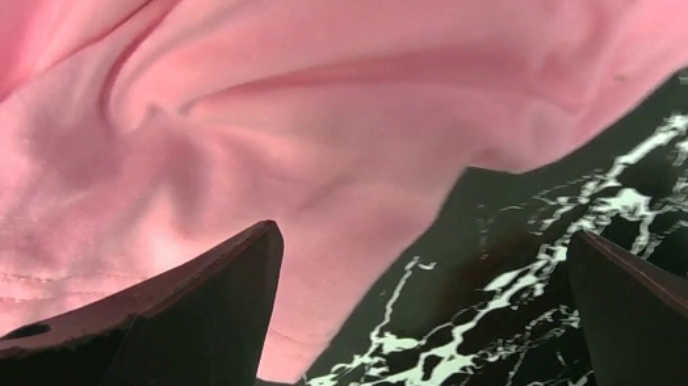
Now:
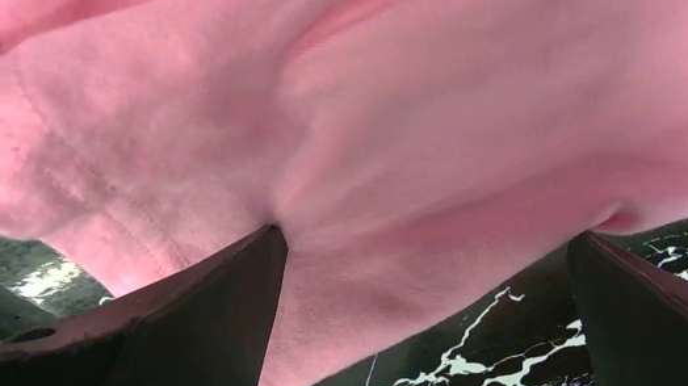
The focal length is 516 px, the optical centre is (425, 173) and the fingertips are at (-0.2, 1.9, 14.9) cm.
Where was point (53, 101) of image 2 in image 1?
out of view
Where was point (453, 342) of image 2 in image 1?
[378, 319]
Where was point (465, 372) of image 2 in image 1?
[398, 348]
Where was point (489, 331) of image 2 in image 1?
[410, 304]
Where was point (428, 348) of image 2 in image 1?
[355, 329]
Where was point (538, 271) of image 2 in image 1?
[442, 234]
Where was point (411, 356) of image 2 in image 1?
[340, 339]
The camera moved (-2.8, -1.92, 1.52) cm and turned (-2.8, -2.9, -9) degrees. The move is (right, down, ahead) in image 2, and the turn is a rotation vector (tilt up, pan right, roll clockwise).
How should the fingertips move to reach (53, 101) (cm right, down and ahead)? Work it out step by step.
Same point in image 1: out of view, so can't triangulate
Depth by eye ≈ 11.0 cm
Right of the camera = (x − centre x) × depth ÷ focal length = (53 − 425) × 11.0 ÷ 516 = -7.9 cm
Down from the camera = (y − centre y) × depth ÷ focal length = (101 − 173) × 11.0 ÷ 516 = -1.5 cm
Offset = (right, down, depth) − fingertips = (-7.9, -1.5, 11.0) − (-0.2, 1.9, 14.9) = (-7.7, -3.4, -3.9) cm
Between the fingers? no
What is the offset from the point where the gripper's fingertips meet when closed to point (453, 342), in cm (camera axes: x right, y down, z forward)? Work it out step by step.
Same point in image 1: (378, 319)
Lens distortion: small
Corrected for the turn = (378, 319) rotated by (2.8, 2.9, 9) degrees = (385, 285)
Parallax in x = 385 − 453 = -68 px
Pixels from centre = 385 − 425 = -40 px
Depth = (focal length × move right − pixels from centre × move ahead) ÷ parallax = (516 × (-2.8) − (-40) × 1.52) ÷ (-68) = (-1444.8 − (-60.8)) ÷ (-68) = -1384 ÷ (-68) = 20.4 cm
Right of the camera = (x − centre x) × depth ÷ focal length = (453 − 425) × 20.4 ÷ 516 = 1.1 cm
Down from the camera = (y − centre y) × depth ÷ focal length = (342 − 173) × 20.4 ÷ 516 = 6.7 cm
Offset = (right, down, depth) − fingertips = (1.1, 6.7, 20.4) − (-0.2, 1.9, 14.9) = (1.3, 4.8, 5.5) cm
Between the fingers? no
